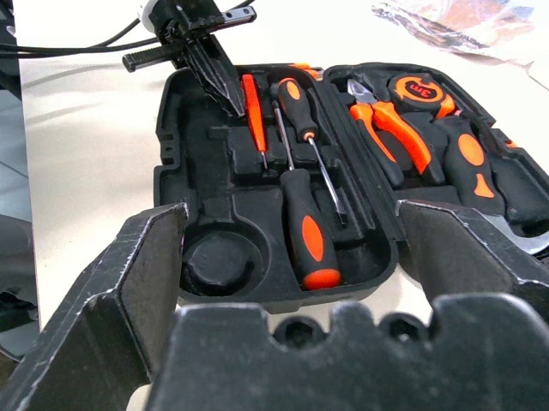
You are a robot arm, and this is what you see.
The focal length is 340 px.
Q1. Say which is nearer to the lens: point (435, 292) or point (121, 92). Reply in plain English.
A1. It's point (435, 292).

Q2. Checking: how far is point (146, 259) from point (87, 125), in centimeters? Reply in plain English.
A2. It comes to 27.1 centimeters.

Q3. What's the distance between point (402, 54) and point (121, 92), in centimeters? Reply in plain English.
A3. Just about 34.0 centimeters.

